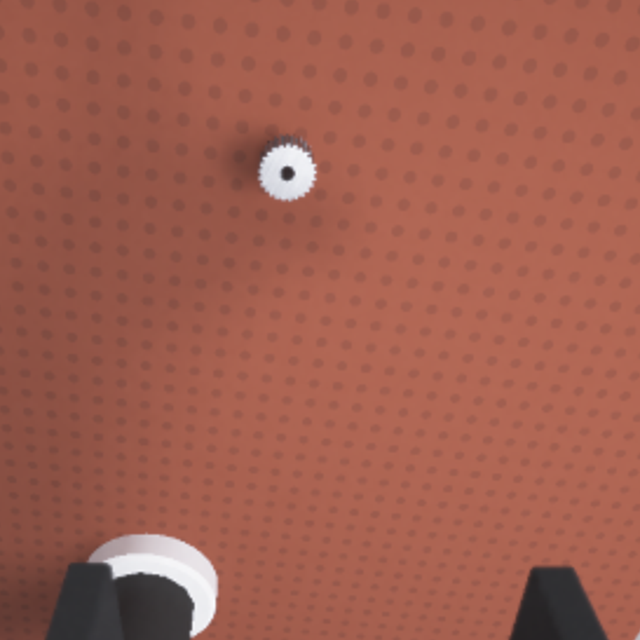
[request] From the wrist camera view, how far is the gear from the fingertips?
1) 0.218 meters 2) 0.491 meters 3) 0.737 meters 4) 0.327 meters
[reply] 1
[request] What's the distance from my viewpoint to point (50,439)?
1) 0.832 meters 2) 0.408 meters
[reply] 2
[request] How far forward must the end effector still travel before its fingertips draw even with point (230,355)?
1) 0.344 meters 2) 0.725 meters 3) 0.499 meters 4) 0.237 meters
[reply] 4
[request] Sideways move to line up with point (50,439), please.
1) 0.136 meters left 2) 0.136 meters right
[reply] 1
